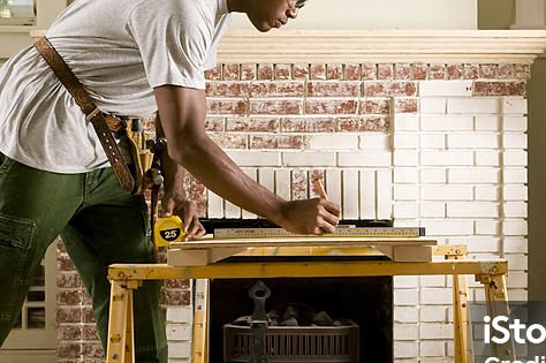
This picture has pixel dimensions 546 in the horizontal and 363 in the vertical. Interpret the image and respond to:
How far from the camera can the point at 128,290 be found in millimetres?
2249

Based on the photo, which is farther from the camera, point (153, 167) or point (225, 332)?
point (225, 332)

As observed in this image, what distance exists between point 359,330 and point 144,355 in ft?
7.07

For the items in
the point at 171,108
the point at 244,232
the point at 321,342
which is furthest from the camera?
the point at 321,342

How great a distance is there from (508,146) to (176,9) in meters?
2.65

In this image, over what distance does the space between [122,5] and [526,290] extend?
2818 mm

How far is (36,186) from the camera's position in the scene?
2.46m

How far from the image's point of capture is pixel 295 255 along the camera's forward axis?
2139mm

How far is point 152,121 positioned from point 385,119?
1065mm

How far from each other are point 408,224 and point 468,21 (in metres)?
0.95

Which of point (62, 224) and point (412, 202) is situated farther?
point (412, 202)

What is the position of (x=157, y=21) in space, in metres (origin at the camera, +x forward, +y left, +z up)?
(2.25, 0.25, 0.35)

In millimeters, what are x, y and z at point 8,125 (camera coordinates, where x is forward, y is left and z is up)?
(2463, 619, 132)

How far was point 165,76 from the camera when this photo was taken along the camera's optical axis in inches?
87.2

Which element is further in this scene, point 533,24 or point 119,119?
point 533,24

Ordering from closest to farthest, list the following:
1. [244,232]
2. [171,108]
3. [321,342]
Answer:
[171,108] → [244,232] → [321,342]

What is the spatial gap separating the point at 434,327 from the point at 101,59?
2562 millimetres

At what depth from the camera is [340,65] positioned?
460cm

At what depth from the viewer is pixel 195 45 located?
2.25m

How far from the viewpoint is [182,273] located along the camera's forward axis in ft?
7.13

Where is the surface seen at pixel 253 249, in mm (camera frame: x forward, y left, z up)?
(2131, 39, -142)

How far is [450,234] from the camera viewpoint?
4.58 metres

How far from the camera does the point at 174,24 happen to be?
2.24m
